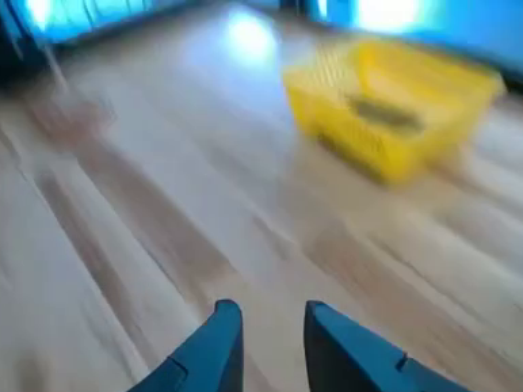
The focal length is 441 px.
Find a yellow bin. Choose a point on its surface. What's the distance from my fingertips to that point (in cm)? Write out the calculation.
Where the fingertips would meet: at (280, 318), depth ≈ 10.9 cm
Yellow bin: at (392, 101), depth ≈ 42.7 cm
Ahead = object depth − fingertip depth = 42.7 − 10.9 = 31.8 cm
Right of the fingertips ≈ 14.0 cm
Down from the fingertips ≈ -15.8 cm
Straight-line distance = √(ahead² + right² + down²) = √(31.8² + 14.0² + (-15.8)²) = 38.2 cm
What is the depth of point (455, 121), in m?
0.326
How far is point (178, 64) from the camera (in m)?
0.570
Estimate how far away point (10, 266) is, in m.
0.355
